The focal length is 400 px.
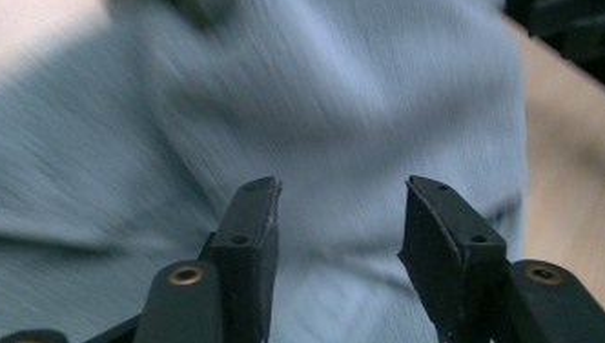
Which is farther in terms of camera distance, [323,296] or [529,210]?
[529,210]

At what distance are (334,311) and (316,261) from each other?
2.1cm

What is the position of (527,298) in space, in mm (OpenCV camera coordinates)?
(35, 20, 60)

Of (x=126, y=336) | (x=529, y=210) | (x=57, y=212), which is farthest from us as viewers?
(x=529, y=210)

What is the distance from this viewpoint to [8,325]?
0.12 metres

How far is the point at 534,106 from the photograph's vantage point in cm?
34.8

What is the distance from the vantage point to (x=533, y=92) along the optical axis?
36.6 cm

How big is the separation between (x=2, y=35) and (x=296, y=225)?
16.3 cm

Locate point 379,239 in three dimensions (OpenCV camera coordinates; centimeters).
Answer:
(3.5, 3.1, 18.0)

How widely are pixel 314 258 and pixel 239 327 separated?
9.6cm

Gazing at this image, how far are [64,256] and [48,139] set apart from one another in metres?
0.05

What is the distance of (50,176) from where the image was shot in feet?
0.48

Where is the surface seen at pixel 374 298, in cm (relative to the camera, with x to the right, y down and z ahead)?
(3.1, 5.4, 16.7)

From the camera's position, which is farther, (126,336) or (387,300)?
(387,300)

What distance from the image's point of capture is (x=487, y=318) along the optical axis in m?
0.07

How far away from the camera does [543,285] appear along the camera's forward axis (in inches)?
2.50

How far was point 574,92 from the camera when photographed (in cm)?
40.5

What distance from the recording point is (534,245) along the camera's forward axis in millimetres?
231

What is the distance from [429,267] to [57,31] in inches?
8.29

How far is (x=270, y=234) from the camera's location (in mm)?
81

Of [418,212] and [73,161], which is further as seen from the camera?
[73,161]

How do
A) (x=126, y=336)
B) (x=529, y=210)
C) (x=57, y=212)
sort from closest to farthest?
(x=126, y=336), (x=57, y=212), (x=529, y=210)

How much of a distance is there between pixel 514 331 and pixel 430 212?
0.03 meters
